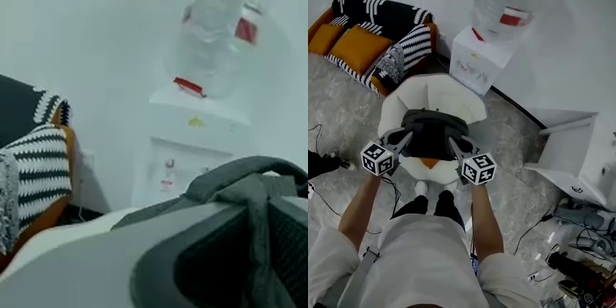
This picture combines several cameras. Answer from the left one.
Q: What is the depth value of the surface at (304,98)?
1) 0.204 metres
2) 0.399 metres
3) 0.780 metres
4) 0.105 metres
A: 3
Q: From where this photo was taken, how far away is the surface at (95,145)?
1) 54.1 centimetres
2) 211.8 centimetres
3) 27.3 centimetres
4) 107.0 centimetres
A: 4
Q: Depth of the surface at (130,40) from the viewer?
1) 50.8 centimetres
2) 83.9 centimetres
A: 2
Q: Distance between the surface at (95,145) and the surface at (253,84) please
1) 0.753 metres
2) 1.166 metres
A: 1
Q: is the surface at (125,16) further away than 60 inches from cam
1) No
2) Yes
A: 1
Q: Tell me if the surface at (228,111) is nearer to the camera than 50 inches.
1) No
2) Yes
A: 2
